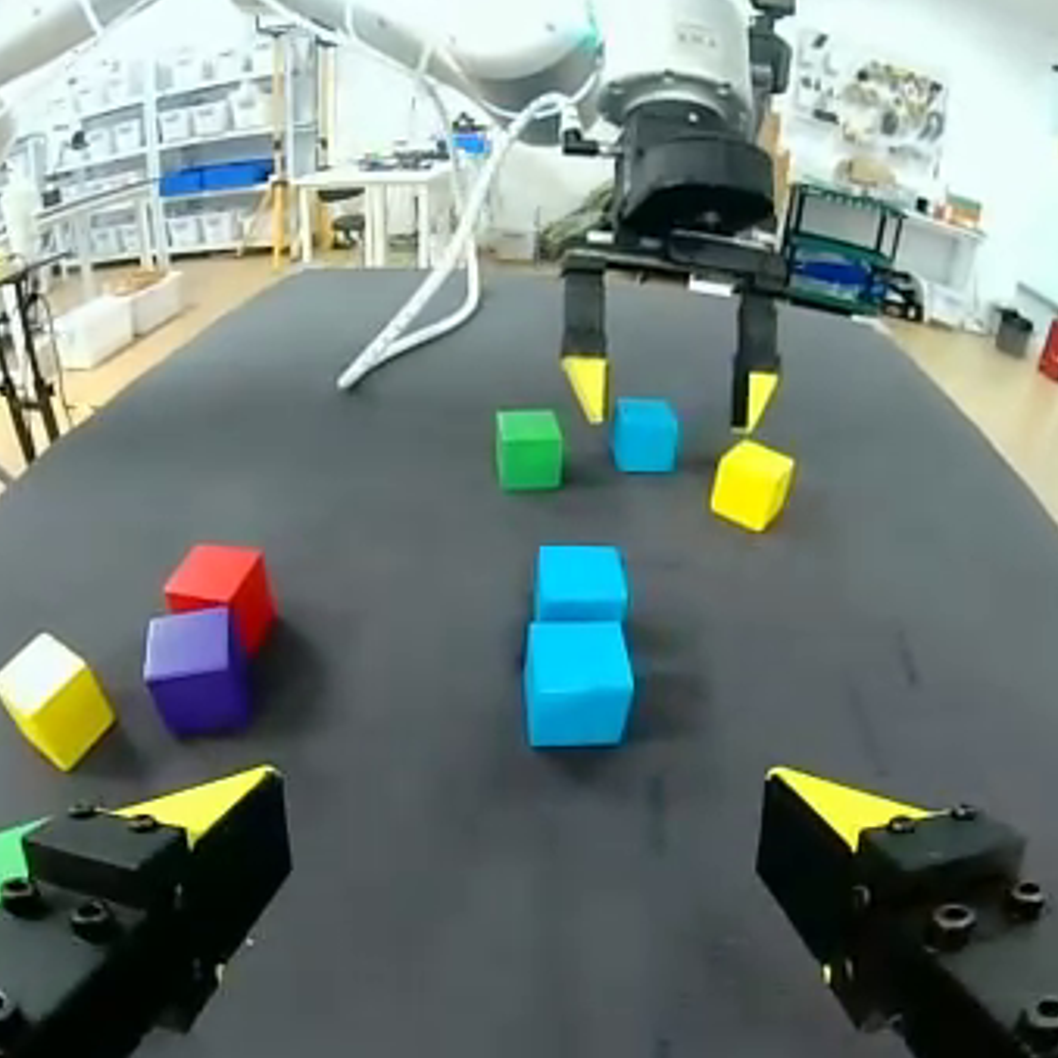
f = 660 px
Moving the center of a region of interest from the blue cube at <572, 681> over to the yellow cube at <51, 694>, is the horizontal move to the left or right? left
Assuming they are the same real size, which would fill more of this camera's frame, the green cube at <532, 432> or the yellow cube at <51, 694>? the yellow cube
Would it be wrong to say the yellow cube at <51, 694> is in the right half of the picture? yes
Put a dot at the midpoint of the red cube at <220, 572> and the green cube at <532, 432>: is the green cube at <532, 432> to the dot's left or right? right
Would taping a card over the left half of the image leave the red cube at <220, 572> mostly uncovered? no
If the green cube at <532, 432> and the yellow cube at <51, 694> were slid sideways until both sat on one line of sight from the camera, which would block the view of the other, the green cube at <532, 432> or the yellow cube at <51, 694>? the yellow cube
